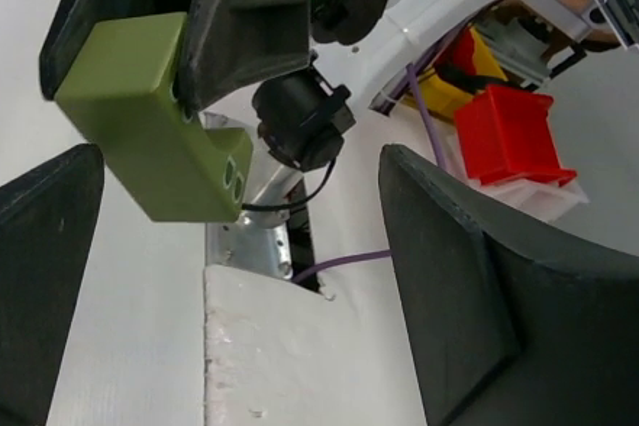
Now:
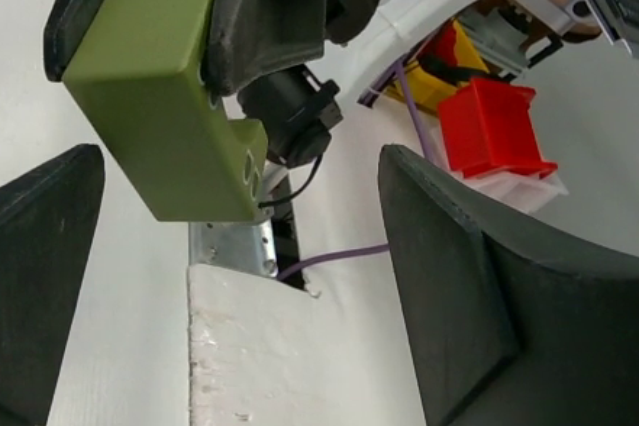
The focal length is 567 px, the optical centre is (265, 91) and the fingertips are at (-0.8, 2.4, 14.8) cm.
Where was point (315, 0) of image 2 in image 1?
[298, 14]
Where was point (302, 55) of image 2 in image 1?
[285, 67]
